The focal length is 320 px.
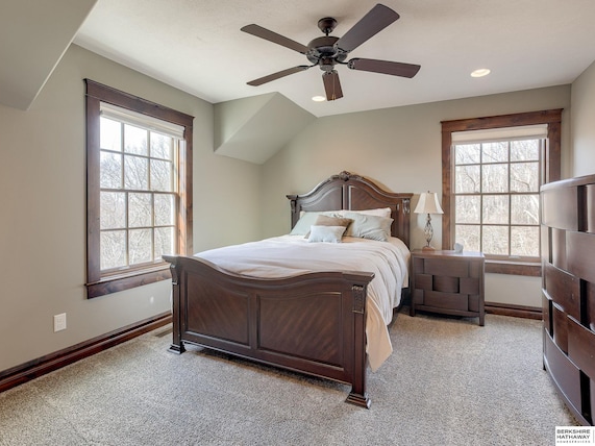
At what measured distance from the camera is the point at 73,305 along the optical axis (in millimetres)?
2553

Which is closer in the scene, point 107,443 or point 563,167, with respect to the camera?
point 107,443

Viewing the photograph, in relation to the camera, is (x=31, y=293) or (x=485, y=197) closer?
(x=31, y=293)

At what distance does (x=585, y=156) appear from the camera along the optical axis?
306cm

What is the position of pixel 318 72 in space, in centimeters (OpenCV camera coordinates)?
(20, -143, 305)

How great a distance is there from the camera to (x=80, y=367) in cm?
242

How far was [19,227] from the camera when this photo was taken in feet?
7.34

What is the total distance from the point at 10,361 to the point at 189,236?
1825mm

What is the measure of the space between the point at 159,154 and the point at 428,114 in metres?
3.21

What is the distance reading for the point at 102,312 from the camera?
9.08 feet

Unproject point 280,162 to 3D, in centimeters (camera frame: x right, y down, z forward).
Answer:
(-25, -93, 487)

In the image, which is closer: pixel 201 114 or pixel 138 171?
pixel 138 171

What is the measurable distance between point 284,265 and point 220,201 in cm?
212

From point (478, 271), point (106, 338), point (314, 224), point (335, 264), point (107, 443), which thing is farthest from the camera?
point (314, 224)

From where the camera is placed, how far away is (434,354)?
2610 mm

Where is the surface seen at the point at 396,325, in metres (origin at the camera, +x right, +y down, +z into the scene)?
(1.01, 1.05, 3.28)

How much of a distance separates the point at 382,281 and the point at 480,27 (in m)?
1.97

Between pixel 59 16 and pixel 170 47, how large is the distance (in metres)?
0.94

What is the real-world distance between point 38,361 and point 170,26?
259 cm

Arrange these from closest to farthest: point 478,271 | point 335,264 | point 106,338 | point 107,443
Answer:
point 107,443
point 335,264
point 106,338
point 478,271

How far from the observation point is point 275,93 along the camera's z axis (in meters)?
3.65

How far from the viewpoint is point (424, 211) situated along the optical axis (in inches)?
145

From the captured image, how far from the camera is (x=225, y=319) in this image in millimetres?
2460
